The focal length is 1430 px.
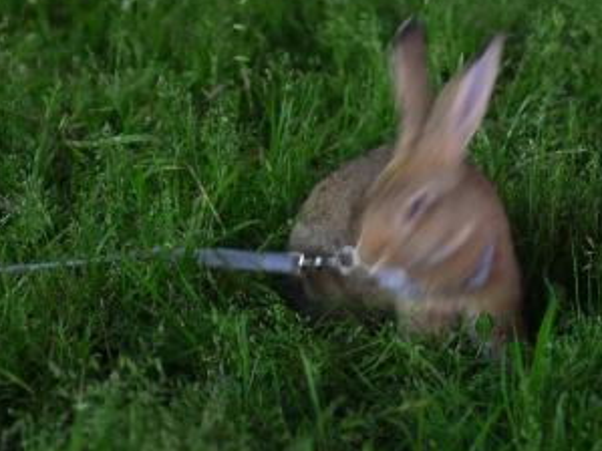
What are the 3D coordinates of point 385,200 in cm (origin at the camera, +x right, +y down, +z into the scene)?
(15, -4, 248)

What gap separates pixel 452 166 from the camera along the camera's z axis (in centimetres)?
253

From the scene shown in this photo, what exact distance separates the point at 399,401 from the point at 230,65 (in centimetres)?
140

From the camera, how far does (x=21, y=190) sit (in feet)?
10.2

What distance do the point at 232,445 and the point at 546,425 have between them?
53cm

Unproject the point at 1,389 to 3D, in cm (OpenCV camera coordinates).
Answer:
(-52, 28, 252)

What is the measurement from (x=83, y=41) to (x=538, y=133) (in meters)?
1.36

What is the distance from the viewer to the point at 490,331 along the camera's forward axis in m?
2.49

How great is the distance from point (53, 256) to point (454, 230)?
80 centimetres

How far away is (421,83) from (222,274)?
53 centimetres

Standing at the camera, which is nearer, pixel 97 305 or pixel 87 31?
pixel 97 305

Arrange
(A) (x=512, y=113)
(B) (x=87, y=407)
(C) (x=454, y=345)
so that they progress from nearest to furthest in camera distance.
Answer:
(B) (x=87, y=407)
(C) (x=454, y=345)
(A) (x=512, y=113)

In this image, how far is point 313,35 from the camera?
150 inches

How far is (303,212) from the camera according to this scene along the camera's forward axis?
2845mm

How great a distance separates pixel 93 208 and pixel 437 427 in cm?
97

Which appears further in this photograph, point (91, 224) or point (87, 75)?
point (87, 75)

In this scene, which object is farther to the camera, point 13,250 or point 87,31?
point 87,31

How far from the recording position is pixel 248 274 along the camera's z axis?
277cm

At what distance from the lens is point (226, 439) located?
2.19m

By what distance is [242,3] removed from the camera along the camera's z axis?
3.67 meters

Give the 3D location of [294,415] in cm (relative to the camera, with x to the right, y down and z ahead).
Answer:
(-1, 32, 244)

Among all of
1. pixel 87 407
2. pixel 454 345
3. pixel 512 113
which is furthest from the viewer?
pixel 512 113

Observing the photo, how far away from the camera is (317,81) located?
136 inches
